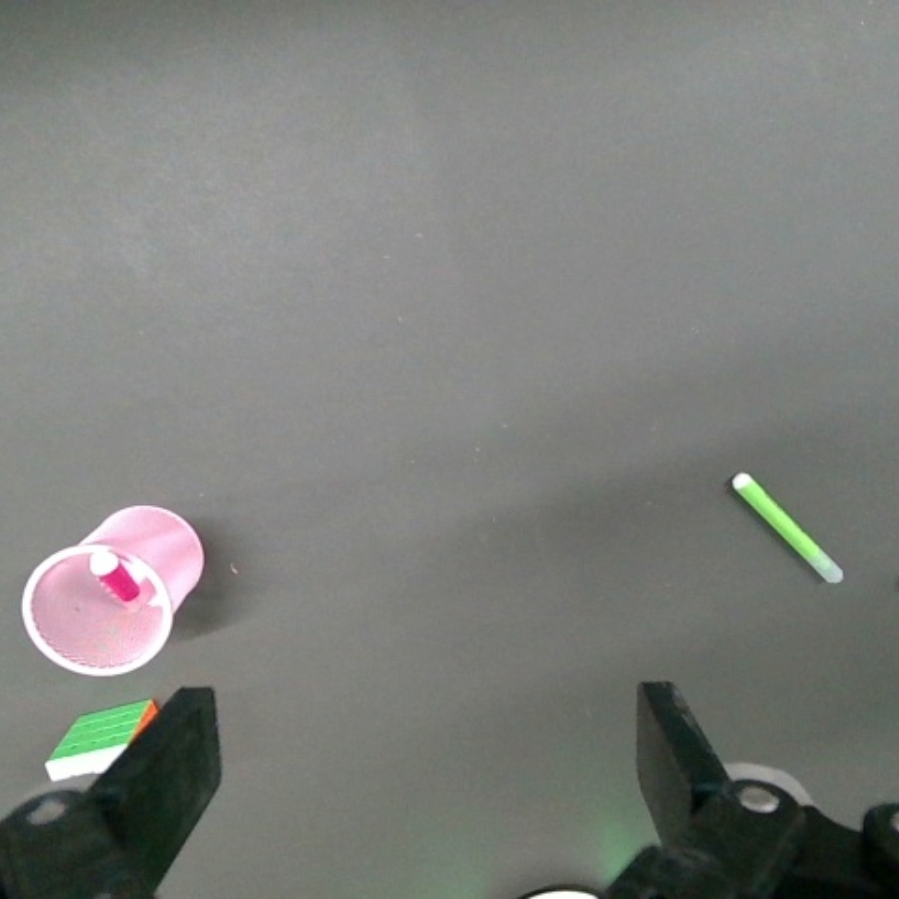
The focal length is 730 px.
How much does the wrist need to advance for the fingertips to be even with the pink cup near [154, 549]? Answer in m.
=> Something like 0.319 m.
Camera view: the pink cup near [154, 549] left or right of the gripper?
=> Left.
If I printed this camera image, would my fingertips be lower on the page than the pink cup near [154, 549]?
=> Yes.
